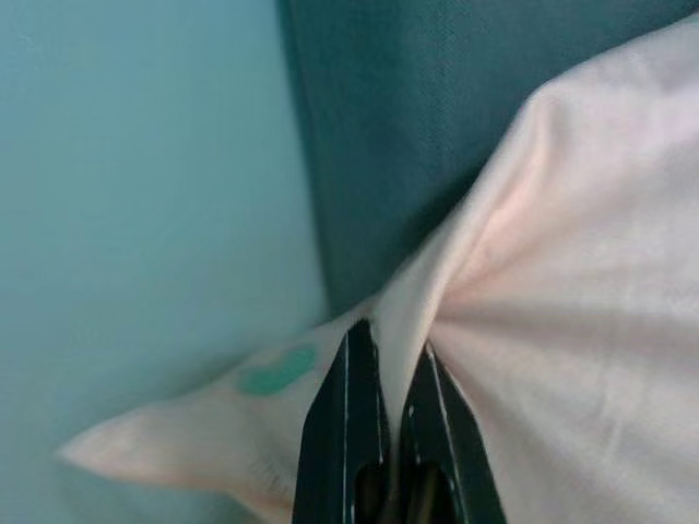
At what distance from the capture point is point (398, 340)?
9.0 centimetres

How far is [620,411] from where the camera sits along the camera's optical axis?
3.86 inches

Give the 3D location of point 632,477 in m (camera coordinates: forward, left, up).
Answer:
(0.094, -0.060, -0.046)

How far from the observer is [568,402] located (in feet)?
0.317

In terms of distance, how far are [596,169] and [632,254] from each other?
2.2cm

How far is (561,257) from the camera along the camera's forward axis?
10.2cm

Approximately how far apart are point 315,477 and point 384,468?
0.068 ft

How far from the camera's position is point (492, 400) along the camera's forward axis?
0.096 meters

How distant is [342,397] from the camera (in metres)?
0.076

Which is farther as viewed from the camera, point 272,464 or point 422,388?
point 272,464

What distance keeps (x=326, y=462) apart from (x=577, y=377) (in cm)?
6.1

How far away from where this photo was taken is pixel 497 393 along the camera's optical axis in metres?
0.097

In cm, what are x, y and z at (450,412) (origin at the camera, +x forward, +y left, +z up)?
(7.5, -1.7, -2.6)

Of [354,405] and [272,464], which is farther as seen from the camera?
[272,464]

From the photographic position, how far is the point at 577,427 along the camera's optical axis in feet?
0.312

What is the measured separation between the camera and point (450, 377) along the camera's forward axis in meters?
0.091

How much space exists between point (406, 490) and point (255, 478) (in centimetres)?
4.0

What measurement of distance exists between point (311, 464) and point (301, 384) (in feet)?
0.134

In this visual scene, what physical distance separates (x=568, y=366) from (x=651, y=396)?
0.023 metres

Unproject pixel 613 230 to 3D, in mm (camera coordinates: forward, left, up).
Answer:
(104, -61, 7)
